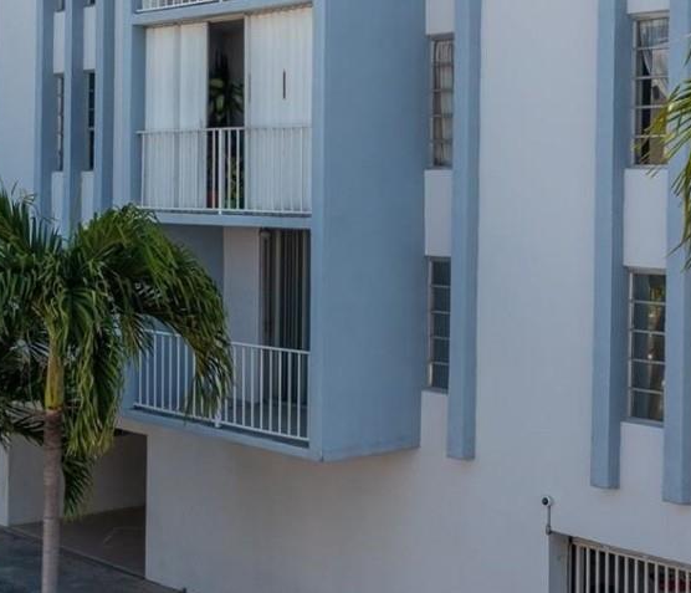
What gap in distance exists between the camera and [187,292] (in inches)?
516

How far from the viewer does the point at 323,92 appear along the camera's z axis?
51.9ft

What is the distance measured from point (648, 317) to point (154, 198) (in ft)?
22.7

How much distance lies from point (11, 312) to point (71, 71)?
10527mm

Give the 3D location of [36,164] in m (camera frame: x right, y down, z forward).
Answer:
(-4.96, -2.12, 22.91)

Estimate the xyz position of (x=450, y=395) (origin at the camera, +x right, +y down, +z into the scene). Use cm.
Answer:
(118, 111, 1623)

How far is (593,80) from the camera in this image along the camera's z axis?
14.6 m

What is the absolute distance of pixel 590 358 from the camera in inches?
585

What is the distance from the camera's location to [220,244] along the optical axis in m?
19.6

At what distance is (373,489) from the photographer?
1755 cm

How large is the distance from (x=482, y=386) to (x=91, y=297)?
17.2ft

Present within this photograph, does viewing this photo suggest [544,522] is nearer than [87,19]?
Yes

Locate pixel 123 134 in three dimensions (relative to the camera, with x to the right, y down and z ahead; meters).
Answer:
(-2.95, -2.15, 18.94)

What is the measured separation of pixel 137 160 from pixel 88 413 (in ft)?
22.0

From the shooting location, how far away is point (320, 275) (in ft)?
52.5

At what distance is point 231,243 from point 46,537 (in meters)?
6.73

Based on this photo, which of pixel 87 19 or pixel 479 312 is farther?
pixel 87 19

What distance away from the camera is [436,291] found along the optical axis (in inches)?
668

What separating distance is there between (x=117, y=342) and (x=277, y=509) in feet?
21.9

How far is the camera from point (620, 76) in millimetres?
14342
